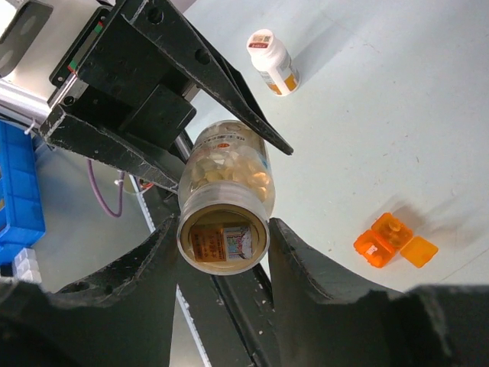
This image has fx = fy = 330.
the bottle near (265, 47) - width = 4.7 centimeters.
